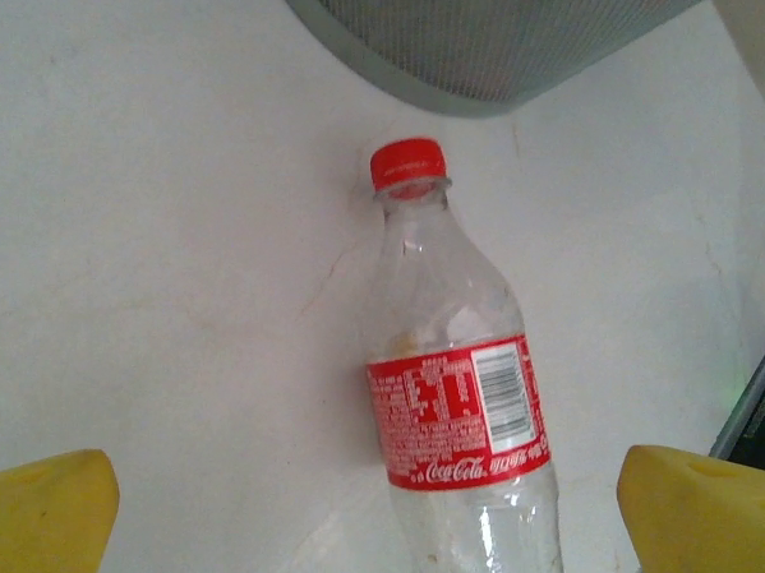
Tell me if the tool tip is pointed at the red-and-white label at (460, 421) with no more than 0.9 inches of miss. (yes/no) no
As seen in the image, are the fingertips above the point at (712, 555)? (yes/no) yes
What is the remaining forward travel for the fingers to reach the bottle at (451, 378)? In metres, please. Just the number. 0.068
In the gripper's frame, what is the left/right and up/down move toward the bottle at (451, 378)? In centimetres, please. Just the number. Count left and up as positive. [-2.9, -2.7]
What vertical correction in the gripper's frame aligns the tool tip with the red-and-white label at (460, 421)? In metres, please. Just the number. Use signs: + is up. -0.039
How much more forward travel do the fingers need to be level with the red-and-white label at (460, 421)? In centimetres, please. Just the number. 6.0
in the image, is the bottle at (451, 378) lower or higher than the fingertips higher
